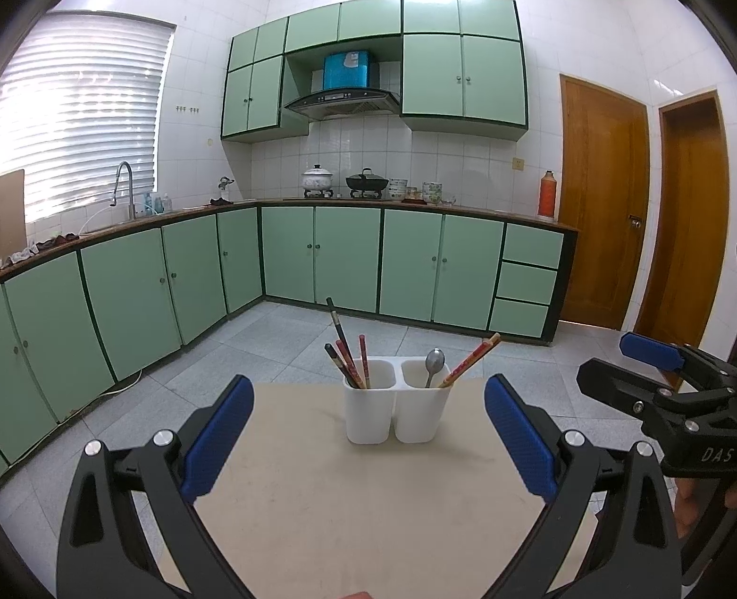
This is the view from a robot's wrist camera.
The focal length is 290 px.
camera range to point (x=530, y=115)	160 cm
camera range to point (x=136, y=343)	112 cm
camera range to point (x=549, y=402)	117 cm
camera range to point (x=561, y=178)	170 cm
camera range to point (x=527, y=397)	122 cm
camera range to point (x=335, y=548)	25 cm
